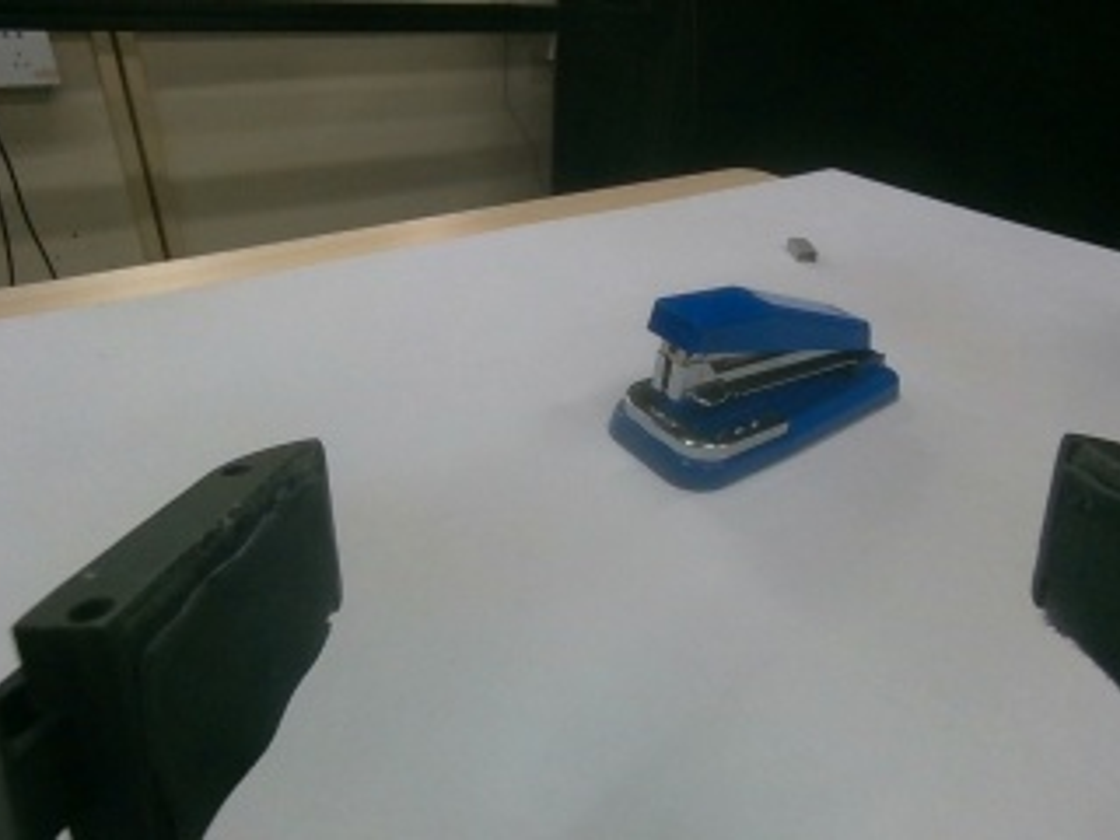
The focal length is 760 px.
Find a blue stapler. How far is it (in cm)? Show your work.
Position in the image: (771, 369)
Endpoints: (612, 432), (844, 316)
Size in the image = √((844 − 612)² + (432 − 316)²) = 259 px
Actual size ≈ 10.7 cm
Depth = focal length × actual size / size in the image = 760 × 10.7 / 259 = 31.4 cm
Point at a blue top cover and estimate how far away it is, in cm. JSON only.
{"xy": [729, 320], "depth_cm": 27.0}
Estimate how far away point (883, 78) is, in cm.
100.8
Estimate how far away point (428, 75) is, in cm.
160.0
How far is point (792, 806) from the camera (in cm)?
17.7
